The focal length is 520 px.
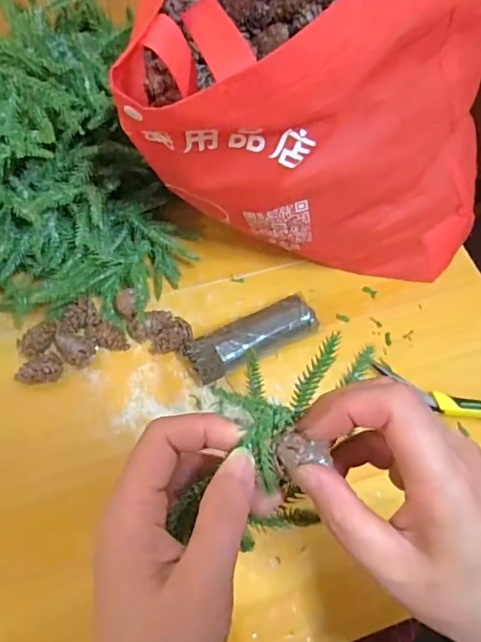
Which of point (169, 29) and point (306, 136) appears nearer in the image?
point (169, 29)

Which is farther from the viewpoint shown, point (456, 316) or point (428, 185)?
point (456, 316)

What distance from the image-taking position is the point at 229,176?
361 millimetres

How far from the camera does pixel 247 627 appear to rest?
337 mm

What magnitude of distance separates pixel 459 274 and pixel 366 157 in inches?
7.14

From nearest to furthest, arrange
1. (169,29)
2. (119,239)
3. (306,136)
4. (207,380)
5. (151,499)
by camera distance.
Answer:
(151,499)
(169,29)
(306,136)
(207,380)
(119,239)

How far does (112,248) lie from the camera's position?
442mm

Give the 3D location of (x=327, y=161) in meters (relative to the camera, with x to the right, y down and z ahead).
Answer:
(0.058, -0.106, 0.349)

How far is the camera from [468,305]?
18.59 inches

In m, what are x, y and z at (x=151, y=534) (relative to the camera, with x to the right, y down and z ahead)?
(-0.034, 0.082, 0.196)

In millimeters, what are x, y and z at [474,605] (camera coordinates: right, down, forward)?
(90, 109, 193)

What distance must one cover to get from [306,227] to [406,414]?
0.791ft

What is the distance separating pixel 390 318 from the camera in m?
0.463

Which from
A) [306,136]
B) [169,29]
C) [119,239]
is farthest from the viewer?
[119,239]

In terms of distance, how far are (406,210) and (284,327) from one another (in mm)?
139

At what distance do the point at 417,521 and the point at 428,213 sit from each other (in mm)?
309

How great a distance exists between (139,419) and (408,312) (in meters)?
0.255

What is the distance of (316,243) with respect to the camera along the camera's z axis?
42.7 cm

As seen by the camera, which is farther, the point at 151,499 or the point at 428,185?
the point at 428,185

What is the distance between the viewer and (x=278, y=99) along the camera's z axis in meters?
0.296

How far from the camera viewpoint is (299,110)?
0.308 m

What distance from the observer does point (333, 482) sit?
21.1 centimetres

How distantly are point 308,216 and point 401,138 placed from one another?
0.085 metres
